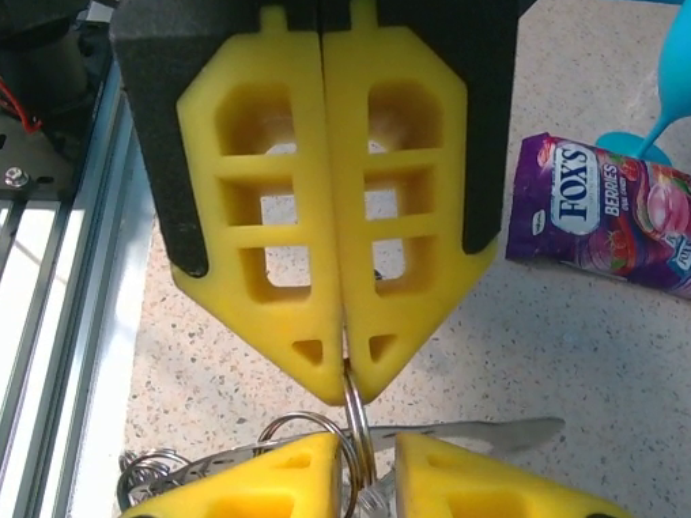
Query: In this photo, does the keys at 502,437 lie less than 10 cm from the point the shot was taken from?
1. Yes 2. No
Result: 2
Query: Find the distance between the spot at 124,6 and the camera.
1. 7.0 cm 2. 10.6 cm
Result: 1
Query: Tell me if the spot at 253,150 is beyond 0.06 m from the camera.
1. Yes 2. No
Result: 1
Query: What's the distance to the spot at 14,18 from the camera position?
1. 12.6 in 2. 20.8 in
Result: 1
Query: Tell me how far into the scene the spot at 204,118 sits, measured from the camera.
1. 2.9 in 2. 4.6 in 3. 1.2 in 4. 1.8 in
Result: 1
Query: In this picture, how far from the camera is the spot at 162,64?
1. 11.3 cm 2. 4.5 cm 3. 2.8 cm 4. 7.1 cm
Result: 4
